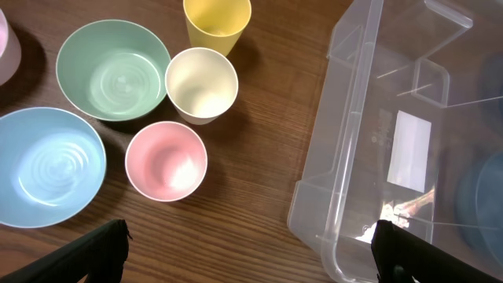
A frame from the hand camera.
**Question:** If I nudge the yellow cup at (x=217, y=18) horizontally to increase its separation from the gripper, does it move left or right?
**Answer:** left

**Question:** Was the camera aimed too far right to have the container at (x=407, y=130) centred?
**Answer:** no

